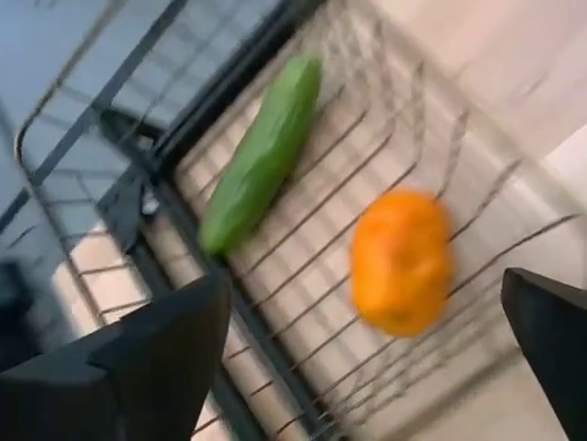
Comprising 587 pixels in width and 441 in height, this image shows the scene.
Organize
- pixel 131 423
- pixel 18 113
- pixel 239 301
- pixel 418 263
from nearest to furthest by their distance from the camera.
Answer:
pixel 131 423, pixel 418 263, pixel 239 301, pixel 18 113

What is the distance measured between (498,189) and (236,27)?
0.814ft

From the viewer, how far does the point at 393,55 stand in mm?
296

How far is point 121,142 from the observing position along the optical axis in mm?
362

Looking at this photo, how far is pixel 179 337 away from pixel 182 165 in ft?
1.026

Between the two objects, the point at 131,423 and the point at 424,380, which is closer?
the point at 131,423

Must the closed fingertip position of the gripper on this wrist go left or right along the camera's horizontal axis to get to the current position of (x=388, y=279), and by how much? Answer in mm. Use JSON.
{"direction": "right", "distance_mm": 35}

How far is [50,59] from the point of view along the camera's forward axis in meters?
1.852

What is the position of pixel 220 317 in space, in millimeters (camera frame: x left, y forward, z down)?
(18, 101, 24)

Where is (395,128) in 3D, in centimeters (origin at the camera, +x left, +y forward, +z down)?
(-7.7, 29.1, -6.9)

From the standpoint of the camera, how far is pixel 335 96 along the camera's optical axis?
12.34 inches

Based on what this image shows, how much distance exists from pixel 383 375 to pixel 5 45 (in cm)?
242.2

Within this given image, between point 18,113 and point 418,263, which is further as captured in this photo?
point 18,113

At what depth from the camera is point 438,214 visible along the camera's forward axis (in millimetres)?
239

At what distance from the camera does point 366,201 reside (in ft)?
0.970

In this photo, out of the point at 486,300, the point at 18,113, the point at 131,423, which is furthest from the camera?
the point at 18,113

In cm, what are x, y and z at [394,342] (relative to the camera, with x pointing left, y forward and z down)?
(-7.3, 27.8, 8.7)

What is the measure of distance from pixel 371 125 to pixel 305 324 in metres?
0.161

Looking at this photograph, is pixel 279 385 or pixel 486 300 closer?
pixel 486 300

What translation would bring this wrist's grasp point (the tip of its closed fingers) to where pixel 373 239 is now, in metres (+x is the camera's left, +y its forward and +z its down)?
(-0.028, 0.126, -0.009)

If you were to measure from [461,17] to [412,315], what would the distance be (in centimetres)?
21.4

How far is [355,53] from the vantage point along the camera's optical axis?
309 millimetres

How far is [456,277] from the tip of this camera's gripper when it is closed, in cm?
18.1

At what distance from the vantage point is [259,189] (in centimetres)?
30.3

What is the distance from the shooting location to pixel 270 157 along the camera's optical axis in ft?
0.963

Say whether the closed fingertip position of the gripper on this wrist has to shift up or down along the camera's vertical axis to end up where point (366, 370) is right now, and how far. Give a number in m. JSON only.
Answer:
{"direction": "down", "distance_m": 0.090}

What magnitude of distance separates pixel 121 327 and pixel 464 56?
0.285 m
